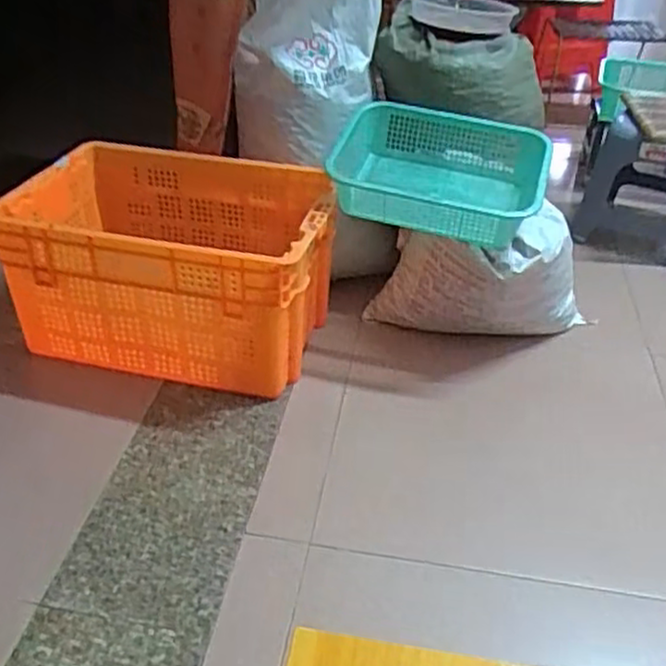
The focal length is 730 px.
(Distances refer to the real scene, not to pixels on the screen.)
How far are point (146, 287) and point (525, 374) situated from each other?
2.486ft

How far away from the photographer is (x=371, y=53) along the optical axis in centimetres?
151.3

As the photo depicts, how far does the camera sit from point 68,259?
4.173ft

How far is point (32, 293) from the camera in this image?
4.373 feet

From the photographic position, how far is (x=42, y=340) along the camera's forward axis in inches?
56.03

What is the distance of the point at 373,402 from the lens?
143.9cm

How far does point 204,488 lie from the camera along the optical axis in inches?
46.79

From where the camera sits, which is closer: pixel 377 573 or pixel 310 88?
pixel 377 573

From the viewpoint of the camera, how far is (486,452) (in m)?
1.382

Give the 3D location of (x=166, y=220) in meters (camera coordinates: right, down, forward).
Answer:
(-0.371, -0.251, 1.613)

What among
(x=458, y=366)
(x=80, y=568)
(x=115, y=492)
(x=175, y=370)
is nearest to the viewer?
(x=80, y=568)

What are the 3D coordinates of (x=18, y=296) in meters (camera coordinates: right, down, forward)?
(-0.594, -0.070, 1.362)

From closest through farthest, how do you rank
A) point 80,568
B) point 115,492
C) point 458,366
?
point 80,568
point 115,492
point 458,366

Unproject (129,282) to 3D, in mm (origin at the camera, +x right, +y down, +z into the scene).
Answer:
(-358, -90, 1274)

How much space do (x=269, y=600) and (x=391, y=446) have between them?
438 mm

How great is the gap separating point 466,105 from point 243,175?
0.504 m

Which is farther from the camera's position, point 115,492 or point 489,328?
point 489,328

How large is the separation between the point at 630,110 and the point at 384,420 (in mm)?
1187

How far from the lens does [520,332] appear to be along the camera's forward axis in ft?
5.104

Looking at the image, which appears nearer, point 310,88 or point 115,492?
point 115,492

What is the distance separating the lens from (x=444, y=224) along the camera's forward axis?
4.410ft

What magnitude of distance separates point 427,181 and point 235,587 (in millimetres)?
917

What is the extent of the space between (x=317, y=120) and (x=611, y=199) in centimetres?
120.0
